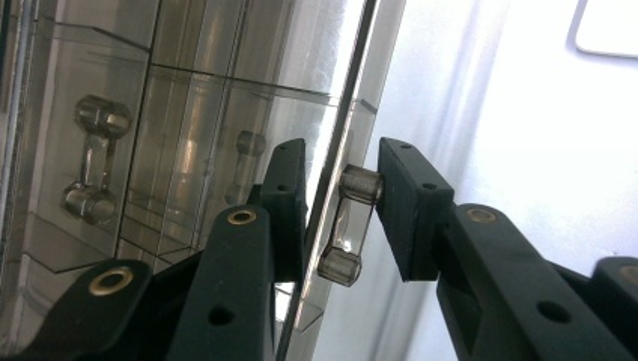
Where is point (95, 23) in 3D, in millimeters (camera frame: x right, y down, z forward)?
(-62, -44, 90)

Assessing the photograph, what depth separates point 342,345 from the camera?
15.5 cm

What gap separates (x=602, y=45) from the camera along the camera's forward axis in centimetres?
11.4

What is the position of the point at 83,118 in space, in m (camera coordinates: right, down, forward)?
(-0.065, -0.017, 0.090)

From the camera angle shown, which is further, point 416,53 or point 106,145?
point 416,53

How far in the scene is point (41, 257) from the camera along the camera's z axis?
9.2 cm

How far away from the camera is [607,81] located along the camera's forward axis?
115 millimetres

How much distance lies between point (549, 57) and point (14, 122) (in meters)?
0.17

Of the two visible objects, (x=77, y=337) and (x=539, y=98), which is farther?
(x=539, y=98)

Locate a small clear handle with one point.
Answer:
(349, 226)

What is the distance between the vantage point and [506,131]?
0.13 meters

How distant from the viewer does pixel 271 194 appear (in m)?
0.08

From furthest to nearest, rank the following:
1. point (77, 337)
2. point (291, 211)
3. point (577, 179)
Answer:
point (577, 179), point (291, 211), point (77, 337)

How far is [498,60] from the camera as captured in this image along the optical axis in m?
0.13

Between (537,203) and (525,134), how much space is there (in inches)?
1.06

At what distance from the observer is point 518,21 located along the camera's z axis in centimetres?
12.6

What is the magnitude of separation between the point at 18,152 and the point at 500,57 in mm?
159

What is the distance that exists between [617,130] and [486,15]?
2.50 inches
